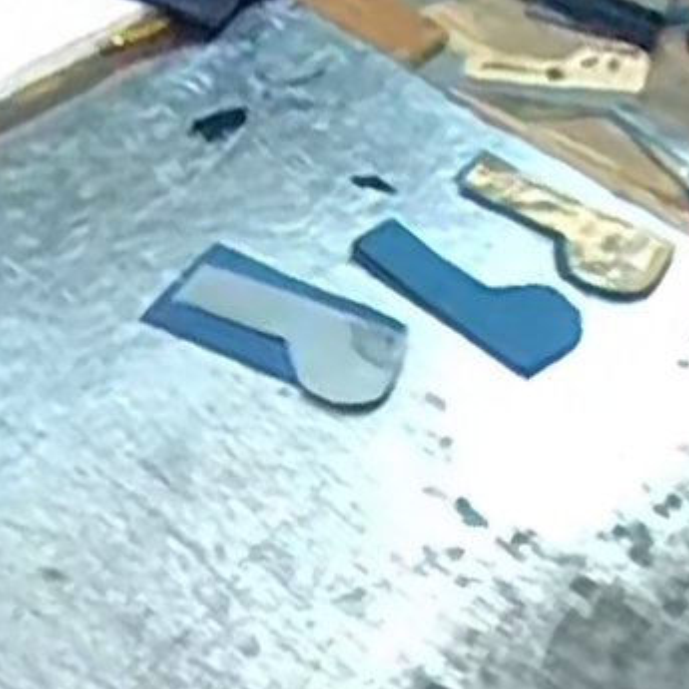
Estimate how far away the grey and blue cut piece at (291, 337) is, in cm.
71.5
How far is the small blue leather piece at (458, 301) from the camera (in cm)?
73.5
